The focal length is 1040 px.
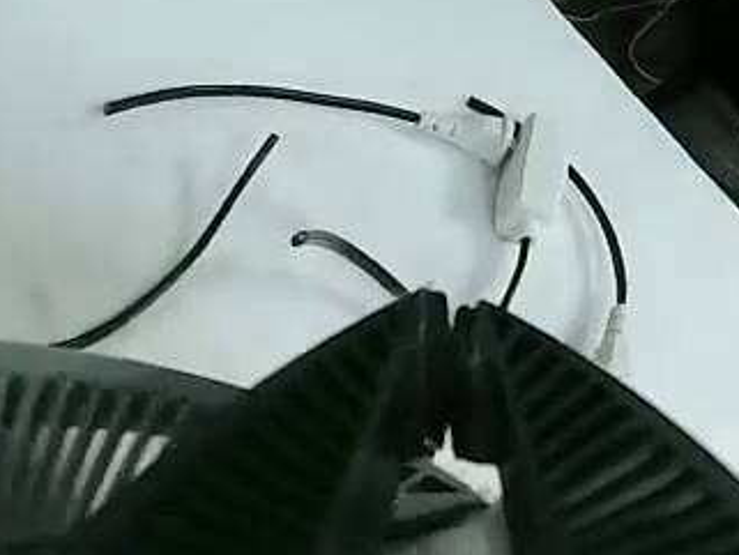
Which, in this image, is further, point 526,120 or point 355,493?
point 526,120

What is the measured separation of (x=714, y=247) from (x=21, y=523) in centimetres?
39.0

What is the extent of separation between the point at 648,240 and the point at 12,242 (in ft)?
0.848

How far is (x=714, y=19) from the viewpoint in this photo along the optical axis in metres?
1.512

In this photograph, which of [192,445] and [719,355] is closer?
[192,445]

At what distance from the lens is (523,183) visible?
1.381 feet

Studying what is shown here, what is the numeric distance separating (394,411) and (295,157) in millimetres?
305

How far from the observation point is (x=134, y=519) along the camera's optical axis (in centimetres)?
9.4

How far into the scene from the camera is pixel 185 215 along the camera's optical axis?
0.383 meters

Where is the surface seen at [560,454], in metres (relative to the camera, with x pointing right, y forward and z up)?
(0.019, 0.106, -0.018)

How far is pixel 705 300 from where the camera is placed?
449mm

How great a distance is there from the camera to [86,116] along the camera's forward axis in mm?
391

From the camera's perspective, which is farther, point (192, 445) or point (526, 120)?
point (526, 120)

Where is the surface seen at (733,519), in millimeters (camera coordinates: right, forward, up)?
(34, 96, -23)

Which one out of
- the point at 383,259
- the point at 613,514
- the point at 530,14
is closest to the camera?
the point at 613,514

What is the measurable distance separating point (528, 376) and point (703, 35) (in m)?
1.551

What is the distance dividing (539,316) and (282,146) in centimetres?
12.2

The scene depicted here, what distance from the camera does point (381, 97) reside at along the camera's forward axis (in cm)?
44.4

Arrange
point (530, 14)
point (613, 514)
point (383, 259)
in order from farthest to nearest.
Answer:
point (530, 14)
point (383, 259)
point (613, 514)

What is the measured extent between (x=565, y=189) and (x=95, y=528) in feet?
1.249

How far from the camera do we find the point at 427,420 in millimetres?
128

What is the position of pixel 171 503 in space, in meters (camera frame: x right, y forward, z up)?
(-0.017, 0.096, -0.019)

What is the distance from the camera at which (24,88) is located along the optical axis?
38.9cm
